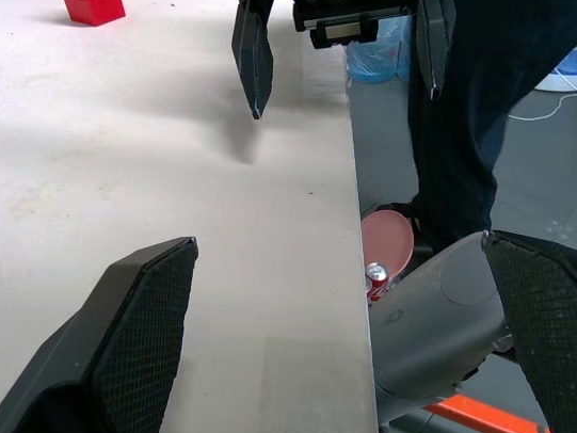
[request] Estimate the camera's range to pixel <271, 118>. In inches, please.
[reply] Roughly 9.0in.
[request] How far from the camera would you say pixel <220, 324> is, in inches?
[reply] Roughly 5.3in.
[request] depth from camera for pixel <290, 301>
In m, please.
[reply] Roughly 0.142m.
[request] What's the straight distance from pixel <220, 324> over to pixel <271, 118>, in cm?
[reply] Roughly 12.9cm.
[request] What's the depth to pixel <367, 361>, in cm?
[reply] Roughly 12.5cm.
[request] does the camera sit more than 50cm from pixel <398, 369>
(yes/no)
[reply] No.
